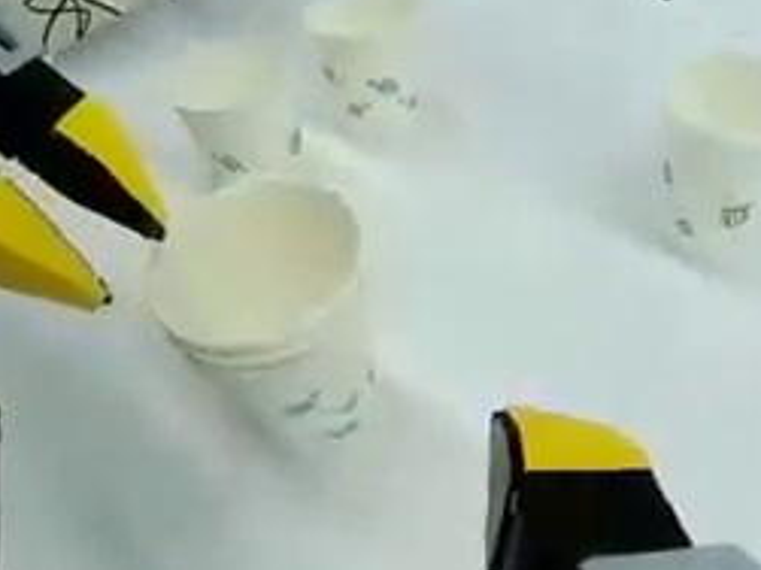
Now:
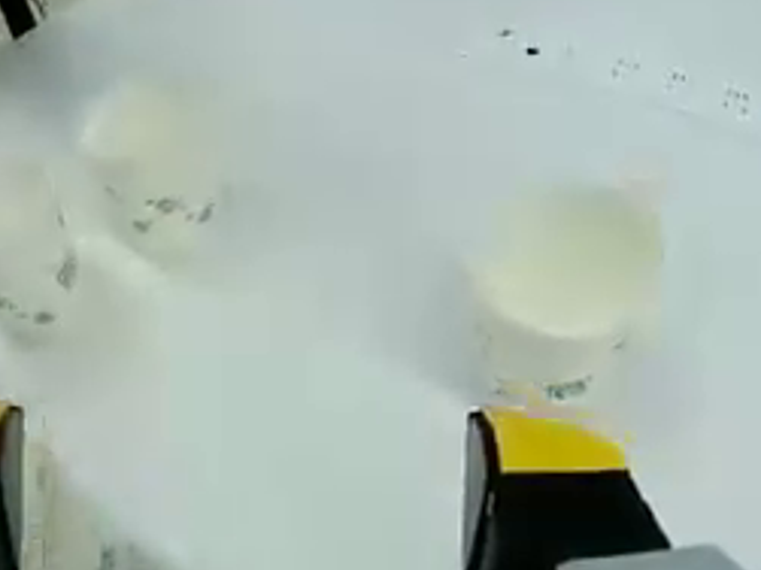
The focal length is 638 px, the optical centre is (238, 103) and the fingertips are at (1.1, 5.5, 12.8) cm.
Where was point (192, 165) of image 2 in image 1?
[408, 50]
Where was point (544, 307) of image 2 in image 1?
[721, 117]
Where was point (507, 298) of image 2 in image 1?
[691, 108]
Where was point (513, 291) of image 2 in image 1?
[695, 103]
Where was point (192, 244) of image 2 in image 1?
[396, 127]
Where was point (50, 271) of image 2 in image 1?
[280, 131]
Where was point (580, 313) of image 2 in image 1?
[749, 128]
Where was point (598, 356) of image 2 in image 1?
[760, 180]
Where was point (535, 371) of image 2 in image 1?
[713, 190]
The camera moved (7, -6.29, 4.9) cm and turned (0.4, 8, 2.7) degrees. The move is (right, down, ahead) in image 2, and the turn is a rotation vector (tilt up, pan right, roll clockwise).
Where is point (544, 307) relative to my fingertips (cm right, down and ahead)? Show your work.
In image 1: (721, 117)
Lens distortion: too large to triangulate
Estimated depth ≈ 18.4 cm
Right of the camera ≈ 10.0 cm
Down from the camera ≈ 6.7 cm
Offset = (right, down, depth) − fingertips = (10.0, 6.7, 18.4) − (1.1, 5.5, 12.8) = (8.9, 1.2, 5.6) cm
Between the fingers? no
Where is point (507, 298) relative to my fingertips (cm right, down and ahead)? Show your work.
In image 1: (691, 108)
Lens distortion: too large to triangulate
Estimated depth ≈ 19.1 cm
Right of the camera ≈ 8.9 cm
Down from the camera ≈ 6.5 cm
Offset = (right, down, depth) − fingertips = (8.9, 6.5, 19.1) − (1.1, 5.5, 12.8) = (7.8, 1.0, 6.3) cm
Between the fingers? no
